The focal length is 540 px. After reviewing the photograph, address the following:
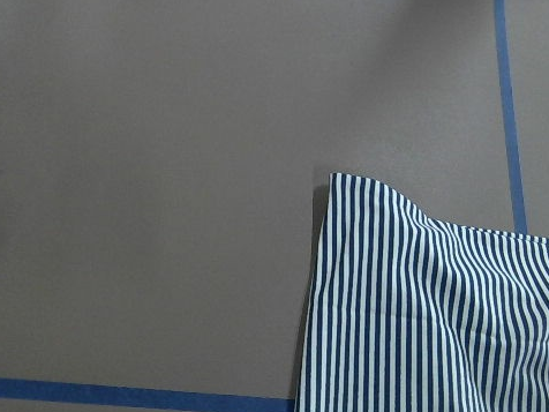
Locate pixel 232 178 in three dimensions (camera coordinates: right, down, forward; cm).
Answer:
(-2.8, -1.8, 35.2)

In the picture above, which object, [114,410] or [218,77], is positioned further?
[218,77]

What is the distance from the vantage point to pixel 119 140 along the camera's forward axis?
343 mm

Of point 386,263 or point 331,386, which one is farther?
point 386,263

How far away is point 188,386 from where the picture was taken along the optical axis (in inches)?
12.18

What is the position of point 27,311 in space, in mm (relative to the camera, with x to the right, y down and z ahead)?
(-139, 59, 303)

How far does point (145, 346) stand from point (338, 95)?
8.48 inches

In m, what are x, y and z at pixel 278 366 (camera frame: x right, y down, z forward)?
(0.002, 0.095, 0.323)

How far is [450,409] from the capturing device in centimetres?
32.7

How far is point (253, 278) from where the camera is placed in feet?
1.100

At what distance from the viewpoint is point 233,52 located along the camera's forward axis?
380 millimetres

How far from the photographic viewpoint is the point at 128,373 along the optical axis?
12.00 inches

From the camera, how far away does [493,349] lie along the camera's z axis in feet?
1.148

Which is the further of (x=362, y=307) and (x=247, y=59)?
(x=247, y=59)

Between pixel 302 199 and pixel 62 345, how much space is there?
170 millimetres

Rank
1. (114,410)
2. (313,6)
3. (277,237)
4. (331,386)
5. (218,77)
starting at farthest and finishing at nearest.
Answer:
(313,6)
(218,77)
(277,237)
(331,386)
(114,410)

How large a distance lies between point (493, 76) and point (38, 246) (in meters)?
0.352

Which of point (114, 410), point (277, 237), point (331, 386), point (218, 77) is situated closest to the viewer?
point (114, 410)

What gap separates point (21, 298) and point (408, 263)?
236mm

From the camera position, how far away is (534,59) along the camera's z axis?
17.20 inches

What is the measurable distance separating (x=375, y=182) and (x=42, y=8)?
10.11 inches

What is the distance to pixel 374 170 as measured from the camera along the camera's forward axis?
37.6cm

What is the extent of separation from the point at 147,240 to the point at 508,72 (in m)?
0.310
